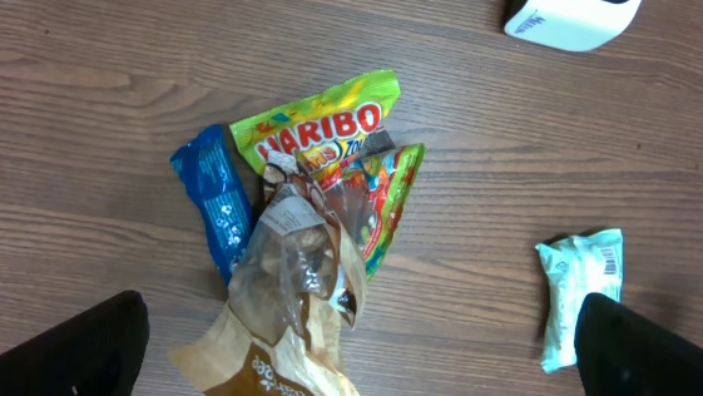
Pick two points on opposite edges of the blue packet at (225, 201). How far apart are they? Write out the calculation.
Actual span: about 3.6 cm
Edges: (200, 211), (245, 195)
Apparent span = sqrt((245 - 200)^2 + (211 - 195)^2) = 48 px
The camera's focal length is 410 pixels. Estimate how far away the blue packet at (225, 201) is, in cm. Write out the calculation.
Depth = focal length * actual span / apparent span = 410 * 3.6 / 48 = 30.8 cm
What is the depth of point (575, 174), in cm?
39.0
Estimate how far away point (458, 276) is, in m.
0.382
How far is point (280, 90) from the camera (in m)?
0.356
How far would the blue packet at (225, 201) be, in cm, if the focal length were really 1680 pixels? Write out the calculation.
Depth = focal length * actual span / apparent span = 1680 * 3.6 / 48 = 126.0 cm
